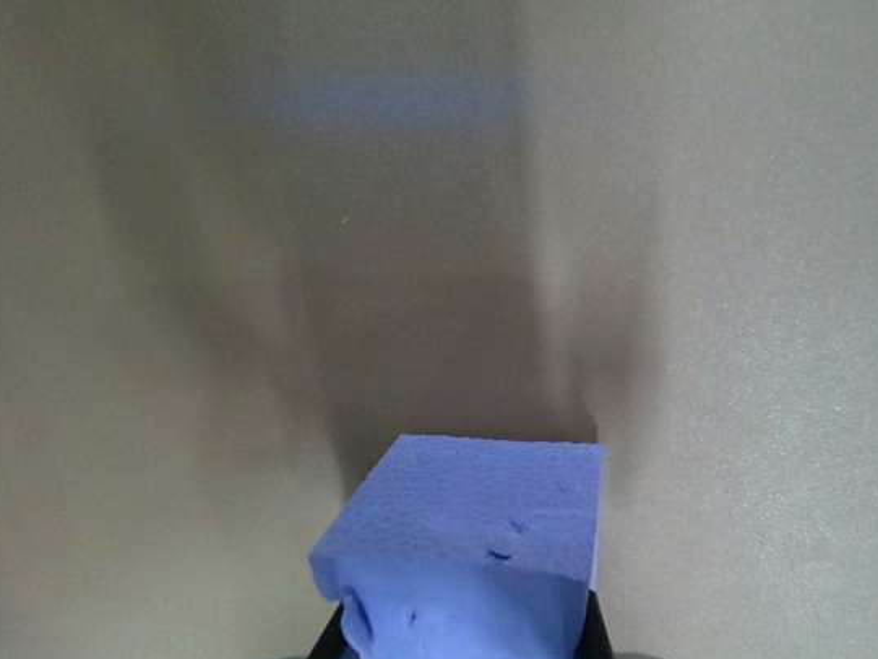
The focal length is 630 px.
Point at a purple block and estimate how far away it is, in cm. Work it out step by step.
Location: (455, 560)
Opposite edges: (329, 598), (583, 615)
Size in the image = sqrt((583 - 329)^2 + (615 - 598)^2) = 255 px
Physical size: about 5.4 cm
Depth = focal length * physical size / size in the image = 630 * 5.4 / 255 = 13.3 cm
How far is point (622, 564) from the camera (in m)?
0.19
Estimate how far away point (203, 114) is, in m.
0.17
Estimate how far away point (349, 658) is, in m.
0.13
